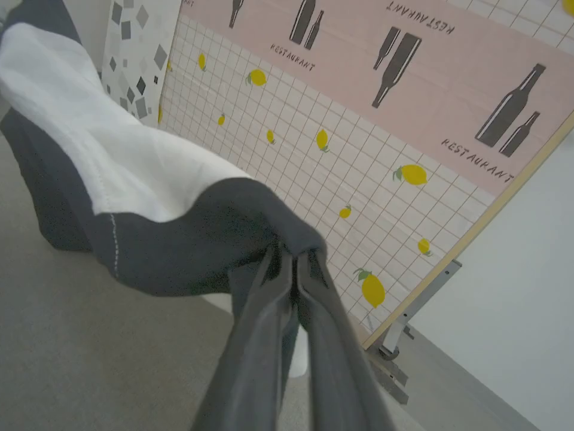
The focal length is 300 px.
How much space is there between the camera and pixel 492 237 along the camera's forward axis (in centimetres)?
88.1

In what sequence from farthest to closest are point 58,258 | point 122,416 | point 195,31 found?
point 195,31 > point 58,258 > point 122,416

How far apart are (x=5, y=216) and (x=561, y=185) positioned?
1181 mm

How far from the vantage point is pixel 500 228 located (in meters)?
0.866

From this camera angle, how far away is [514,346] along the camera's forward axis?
909 mm

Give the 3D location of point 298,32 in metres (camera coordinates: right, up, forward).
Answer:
(0.033, 0.557, 0.884)

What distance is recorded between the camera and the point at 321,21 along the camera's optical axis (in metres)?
0.836

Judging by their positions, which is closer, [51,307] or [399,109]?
[51,307]

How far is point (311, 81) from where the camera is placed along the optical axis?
2.937ft

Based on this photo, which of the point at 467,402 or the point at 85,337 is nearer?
the point at 85,337

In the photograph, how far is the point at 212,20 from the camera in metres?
1.052

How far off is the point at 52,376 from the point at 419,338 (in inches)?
44.26

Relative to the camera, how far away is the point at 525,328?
34.78 inches

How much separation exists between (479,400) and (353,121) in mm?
1037

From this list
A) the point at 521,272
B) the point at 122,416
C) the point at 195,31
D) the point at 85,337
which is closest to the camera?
the point at 122,416

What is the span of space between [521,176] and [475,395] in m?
0.804

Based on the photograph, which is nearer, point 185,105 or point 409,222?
point 409,222

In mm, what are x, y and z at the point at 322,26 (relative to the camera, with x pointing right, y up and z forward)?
(102, 545, 840)

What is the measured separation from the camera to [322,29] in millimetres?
841

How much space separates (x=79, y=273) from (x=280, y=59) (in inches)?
33.24

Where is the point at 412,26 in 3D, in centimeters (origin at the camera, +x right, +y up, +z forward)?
(30.9, 46.7, 71.7)

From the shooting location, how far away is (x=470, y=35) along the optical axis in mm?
658

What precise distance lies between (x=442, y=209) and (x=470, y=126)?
0.209 m
